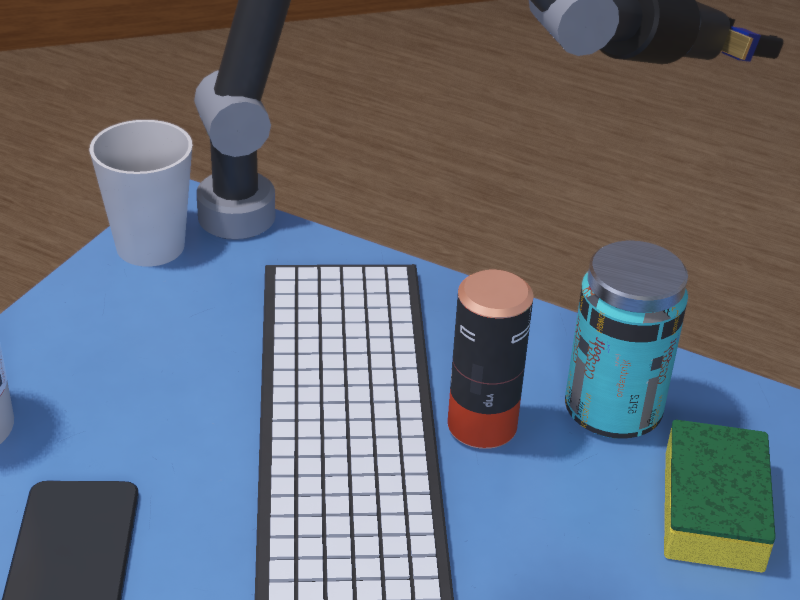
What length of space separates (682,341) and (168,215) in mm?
1445

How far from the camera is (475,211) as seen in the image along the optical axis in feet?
8.879

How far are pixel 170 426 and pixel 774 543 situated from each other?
1.468 ft

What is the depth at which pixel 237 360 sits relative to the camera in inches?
43.03

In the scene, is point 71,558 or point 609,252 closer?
point 71,558

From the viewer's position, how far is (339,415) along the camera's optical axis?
3.355 feet

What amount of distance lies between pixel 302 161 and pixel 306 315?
174.2cm

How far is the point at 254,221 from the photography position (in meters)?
1.210

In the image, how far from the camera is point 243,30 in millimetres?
1117

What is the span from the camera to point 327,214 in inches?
105.48

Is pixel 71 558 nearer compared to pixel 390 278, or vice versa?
pixel 71 558

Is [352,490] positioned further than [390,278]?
No

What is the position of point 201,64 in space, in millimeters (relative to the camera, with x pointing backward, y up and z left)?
(-3129, 538, 453)

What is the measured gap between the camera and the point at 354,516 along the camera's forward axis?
3.097ft

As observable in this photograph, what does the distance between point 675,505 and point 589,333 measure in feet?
0.451

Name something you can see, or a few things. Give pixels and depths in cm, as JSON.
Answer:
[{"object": "jar", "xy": [626, 338], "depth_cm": 97.1}, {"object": "cup", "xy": [147, 195], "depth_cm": 112.9}]

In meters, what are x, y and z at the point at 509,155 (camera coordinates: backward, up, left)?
(-2.873, 0.303, -0.230)

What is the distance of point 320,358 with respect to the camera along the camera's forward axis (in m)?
1.077
